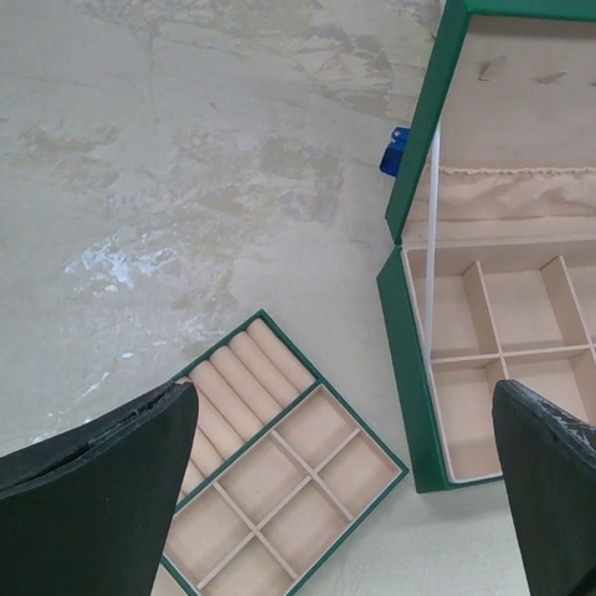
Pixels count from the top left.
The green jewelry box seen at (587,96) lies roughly 11 inches from the fingertips.
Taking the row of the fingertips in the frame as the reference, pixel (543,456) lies below it.
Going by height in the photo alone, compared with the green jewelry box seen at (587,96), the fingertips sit lower.
